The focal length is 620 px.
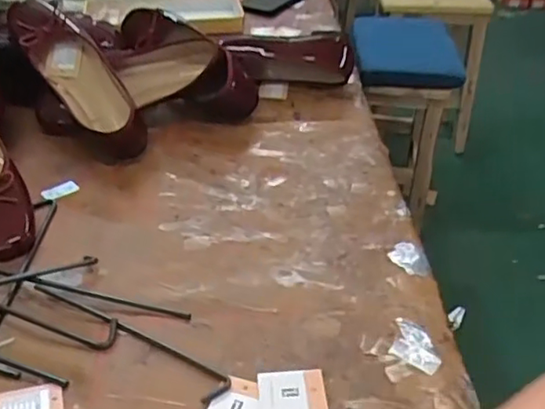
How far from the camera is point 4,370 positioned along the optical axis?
0.515m

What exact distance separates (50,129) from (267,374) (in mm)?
470

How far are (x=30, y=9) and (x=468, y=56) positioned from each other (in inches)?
52.49

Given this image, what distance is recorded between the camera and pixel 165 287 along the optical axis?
1.961ft

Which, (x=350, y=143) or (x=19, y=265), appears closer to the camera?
(x=19, y=265)

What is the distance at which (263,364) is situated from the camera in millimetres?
515

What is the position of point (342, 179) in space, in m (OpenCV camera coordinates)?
(0.086, -0.031, 0.760)

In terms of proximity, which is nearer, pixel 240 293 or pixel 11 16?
pixel 240 293

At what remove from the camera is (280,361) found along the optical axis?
517 millimetres

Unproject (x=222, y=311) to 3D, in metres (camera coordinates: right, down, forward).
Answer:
(-0.046, 0.098, 0.570)

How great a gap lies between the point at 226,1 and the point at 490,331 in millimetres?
1047

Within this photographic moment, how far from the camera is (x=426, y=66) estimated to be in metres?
1.648

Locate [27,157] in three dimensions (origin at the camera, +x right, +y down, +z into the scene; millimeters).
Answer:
(-320, -61, 806)

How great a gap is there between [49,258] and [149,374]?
0.716ft

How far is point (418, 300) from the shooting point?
0.584 metres

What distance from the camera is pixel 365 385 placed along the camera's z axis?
497 mm

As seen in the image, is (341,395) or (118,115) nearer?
(341,395)

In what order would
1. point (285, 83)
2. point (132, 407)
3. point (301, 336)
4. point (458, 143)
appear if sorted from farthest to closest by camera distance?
point (458, 143) > point (285, 83) > point (301, 336) > point (132, 407)

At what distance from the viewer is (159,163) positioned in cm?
76.8

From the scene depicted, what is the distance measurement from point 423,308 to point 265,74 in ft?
1.588

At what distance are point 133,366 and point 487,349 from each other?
1247 mm

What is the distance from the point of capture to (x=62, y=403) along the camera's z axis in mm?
482

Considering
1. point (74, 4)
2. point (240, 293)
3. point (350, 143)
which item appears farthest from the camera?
point (74, 4)
